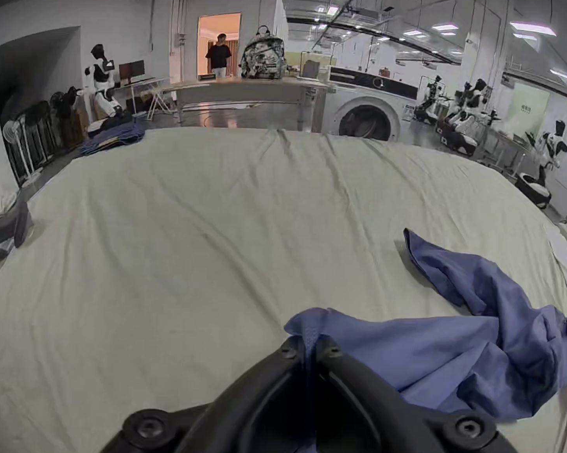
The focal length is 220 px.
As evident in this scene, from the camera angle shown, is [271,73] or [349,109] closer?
[271,73]

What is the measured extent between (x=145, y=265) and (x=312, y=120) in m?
1.287

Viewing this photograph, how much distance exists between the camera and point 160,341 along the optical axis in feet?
0.661

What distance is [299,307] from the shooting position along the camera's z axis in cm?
24.9

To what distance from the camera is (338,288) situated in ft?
0.895

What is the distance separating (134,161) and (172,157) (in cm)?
12.0

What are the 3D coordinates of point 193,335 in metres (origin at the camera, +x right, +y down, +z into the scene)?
(-0.100, 0.117, 0.213)

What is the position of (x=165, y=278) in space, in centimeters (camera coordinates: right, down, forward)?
(-15.6, 6.5, 26.4)

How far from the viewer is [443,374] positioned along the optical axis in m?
0.124

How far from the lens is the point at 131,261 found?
27.8cm

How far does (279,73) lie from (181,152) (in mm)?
837

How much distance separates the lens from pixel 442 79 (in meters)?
4.447

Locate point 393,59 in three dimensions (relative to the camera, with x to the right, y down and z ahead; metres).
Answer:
(3.235, -5.302, 5.128)

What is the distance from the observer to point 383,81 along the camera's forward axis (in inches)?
41.80

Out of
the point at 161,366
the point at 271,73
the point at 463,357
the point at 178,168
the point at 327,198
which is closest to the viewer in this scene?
the point at 463,357

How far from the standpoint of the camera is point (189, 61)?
15.000 ft

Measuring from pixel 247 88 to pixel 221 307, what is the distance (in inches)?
42.93

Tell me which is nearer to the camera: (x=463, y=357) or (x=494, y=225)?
(x=463, y=357)

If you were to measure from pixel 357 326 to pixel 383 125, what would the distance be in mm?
1460

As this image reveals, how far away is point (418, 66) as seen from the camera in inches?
195.89

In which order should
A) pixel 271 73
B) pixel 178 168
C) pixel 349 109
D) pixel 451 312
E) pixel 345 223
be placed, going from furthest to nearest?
pixel 349 109
pixel 271 73
pixel 178 168
pixel 345 223
pixel 451 312

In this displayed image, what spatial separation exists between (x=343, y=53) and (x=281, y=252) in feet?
24.789

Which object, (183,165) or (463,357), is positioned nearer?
(463,357)
